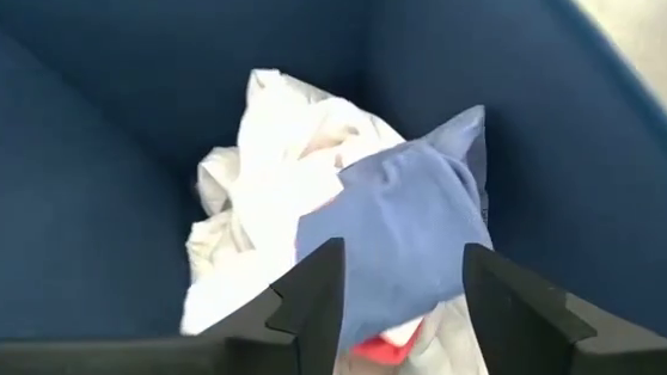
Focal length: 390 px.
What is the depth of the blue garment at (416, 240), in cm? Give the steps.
Physical size: about 8.7 cm
Edges: (377, 155), (445, 300)
Apparent size = sqrt((445 - 377)^2 + (300 - 155)^2) = 160 px
Distance from the camera = focal length * physical size / apparent size = 390 * 8.7 / 160 = 21.2 cm
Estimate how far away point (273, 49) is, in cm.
29.9
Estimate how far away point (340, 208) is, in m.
0.206
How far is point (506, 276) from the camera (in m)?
0.083
